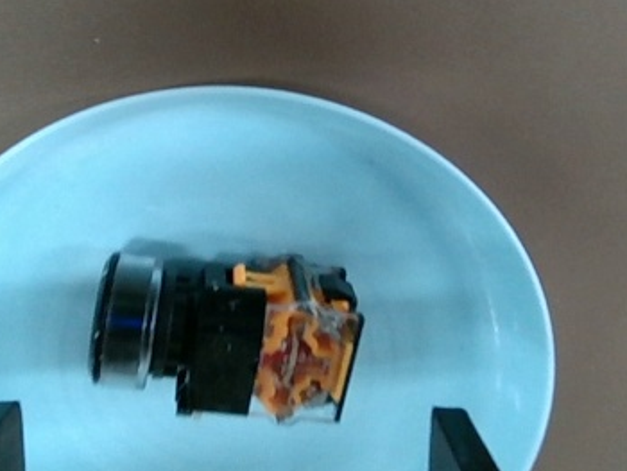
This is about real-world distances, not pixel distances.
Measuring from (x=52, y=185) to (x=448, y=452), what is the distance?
0.119 metres

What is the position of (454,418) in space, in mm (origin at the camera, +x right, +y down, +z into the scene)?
(28, 37, 146)

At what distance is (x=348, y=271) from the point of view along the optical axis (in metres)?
0.206

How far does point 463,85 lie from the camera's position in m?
0.187

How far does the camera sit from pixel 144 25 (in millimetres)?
173

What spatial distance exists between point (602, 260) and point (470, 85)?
7.0 cm

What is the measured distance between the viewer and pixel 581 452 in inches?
9.57

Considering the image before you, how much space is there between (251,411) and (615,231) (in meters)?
0.120

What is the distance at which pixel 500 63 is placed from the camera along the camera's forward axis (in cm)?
18.6

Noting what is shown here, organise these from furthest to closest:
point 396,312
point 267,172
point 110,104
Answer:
point 396,312 → point 267,172 → point 110,104

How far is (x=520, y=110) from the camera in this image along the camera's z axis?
19.2 centimetres

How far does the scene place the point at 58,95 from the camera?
178 millimetres

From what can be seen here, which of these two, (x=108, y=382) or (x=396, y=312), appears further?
(x=396, y=312)

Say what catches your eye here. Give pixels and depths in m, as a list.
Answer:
- switch (224, 344): 0.180 m

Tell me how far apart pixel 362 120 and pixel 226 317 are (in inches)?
2.41

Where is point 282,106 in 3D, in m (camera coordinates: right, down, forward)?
(-0.008, -0.033, 0.177)

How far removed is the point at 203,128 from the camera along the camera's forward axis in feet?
0.595

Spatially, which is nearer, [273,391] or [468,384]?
[273,391]
